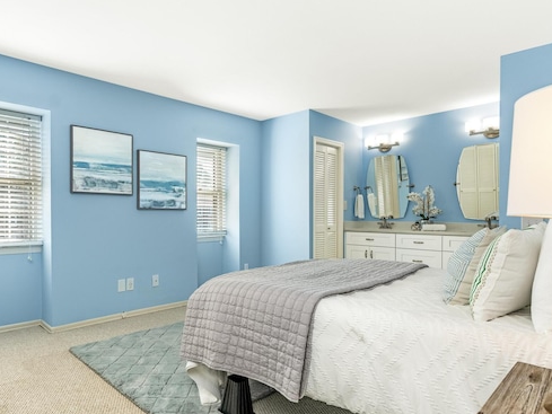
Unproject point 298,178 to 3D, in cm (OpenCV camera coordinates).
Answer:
(29, -36, 498)

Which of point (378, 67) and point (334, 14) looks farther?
point (378, 67)

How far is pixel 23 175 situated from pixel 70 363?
189 cm

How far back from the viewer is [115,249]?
3899 millimetres

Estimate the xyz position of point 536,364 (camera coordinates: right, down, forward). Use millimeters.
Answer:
(862, 524, 1270)

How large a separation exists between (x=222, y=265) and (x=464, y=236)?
304 cm

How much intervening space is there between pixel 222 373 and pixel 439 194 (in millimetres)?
3932

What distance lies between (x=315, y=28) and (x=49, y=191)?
2731 mm

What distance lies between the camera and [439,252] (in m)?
4.49

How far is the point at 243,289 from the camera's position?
203 centimetres

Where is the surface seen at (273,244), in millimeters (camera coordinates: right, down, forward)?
(-35, 520, 5280)

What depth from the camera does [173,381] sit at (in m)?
2.40

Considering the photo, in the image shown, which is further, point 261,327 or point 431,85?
point 431,85

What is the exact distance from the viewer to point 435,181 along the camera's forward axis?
5.15 m

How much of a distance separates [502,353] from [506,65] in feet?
9.34

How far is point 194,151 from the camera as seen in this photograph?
466cm

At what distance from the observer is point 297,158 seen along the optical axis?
5.00m

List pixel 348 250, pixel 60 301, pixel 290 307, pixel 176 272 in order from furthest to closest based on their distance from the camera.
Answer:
pixel 348 250, pixel 176 272, pixel 60 301, pixel 290 307

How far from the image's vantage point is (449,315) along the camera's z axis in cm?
156

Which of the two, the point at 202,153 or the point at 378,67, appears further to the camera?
the point at 202,153

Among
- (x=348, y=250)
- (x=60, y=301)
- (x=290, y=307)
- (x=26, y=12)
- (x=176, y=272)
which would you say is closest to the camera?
(x=290, y=307)

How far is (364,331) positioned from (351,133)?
4.41 meters

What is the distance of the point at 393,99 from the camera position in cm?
454
